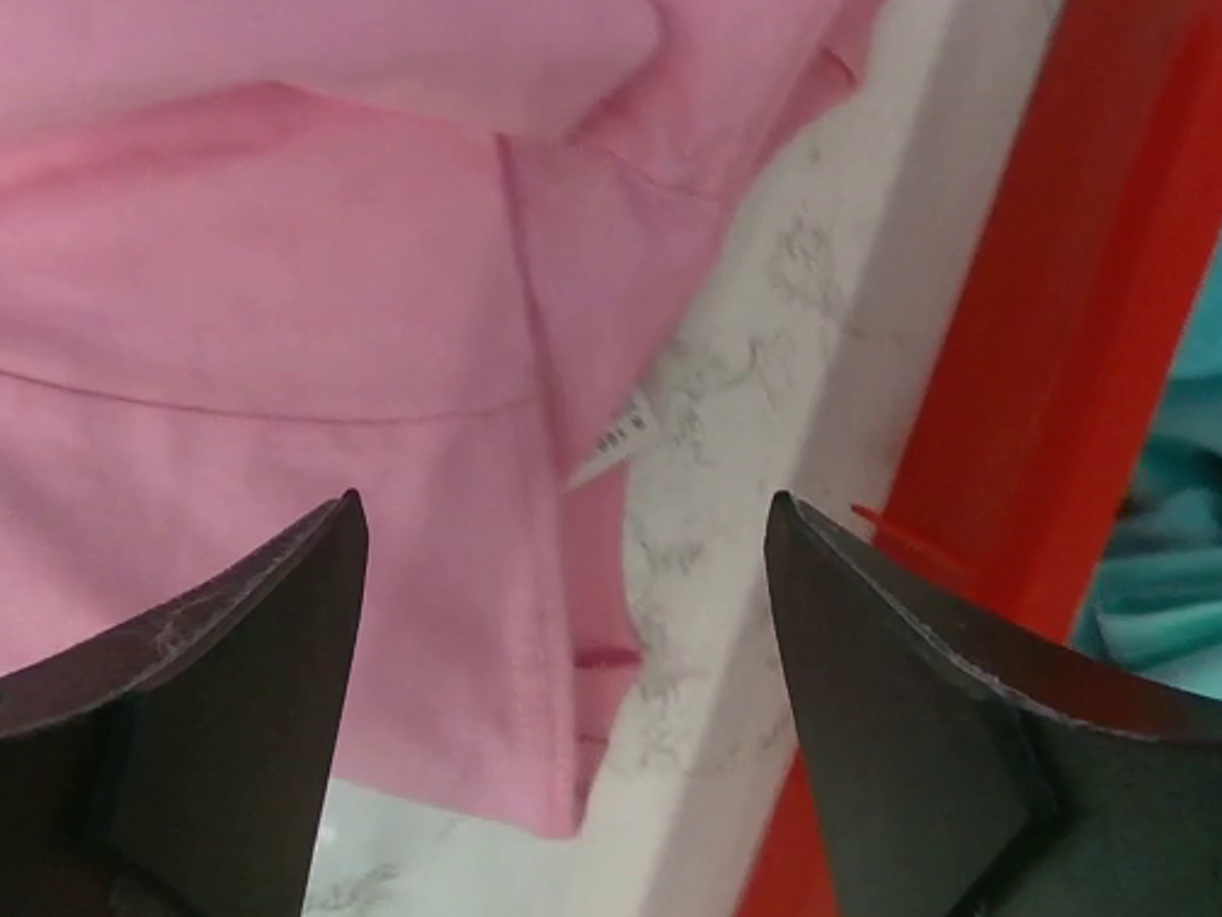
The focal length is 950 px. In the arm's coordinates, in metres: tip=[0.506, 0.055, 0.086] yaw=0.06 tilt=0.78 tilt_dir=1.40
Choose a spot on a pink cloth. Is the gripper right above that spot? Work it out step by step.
Pink cloth: at (275, 158)
Where the gripper would land: (500, 456)
Gap right in the picture ~ -0.046 m
Gap up in the picture ~ 0.064 m
Picture right, in the arm's axes = (cos(yaw), sin(yaw)) = (cos(0.06), sin(0.06)) = (0.998, 0.060)
Picture up, in the arm's axes = (-sin(yaw), cos(yaw)) = (-0.060, 0.998)
Move = gap right * picture right + gap up * picture up = -0.046 * (0.998, 0.060) + 0.064 * (-0.060, 0.998) = (-0.050, 0.061) m
Goal = tip + move = (0.506, 0.055) + (-0.050, 0.061) = (0.456, 0.116) m
Length of the move = sqrt((-0.050)**2 + 0.061**2) = 0.079 m
Lined up (within 0.02 m)? 0.079 >= 0.02, so no
